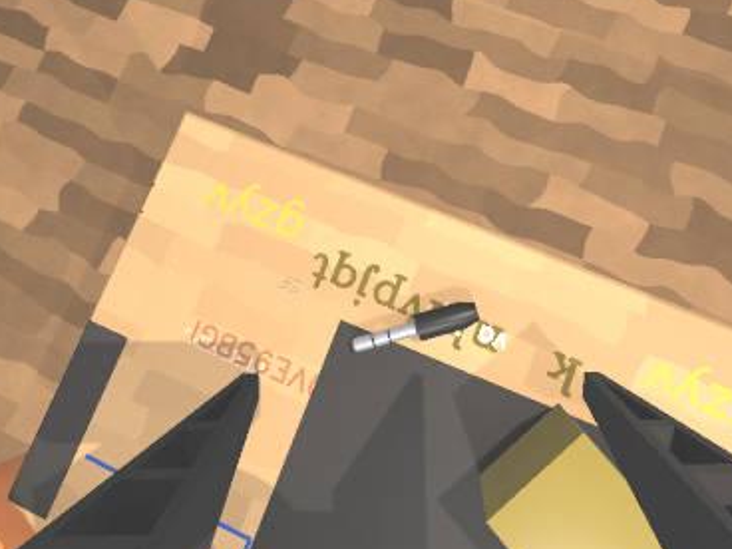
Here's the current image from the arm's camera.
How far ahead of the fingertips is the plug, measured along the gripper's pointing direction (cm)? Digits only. 10.5
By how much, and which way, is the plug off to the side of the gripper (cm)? right 0.8
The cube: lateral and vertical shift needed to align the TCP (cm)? right 5.5 and down 7.5
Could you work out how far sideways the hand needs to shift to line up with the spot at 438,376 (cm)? right 1.5
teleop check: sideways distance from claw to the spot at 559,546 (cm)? right 5.1
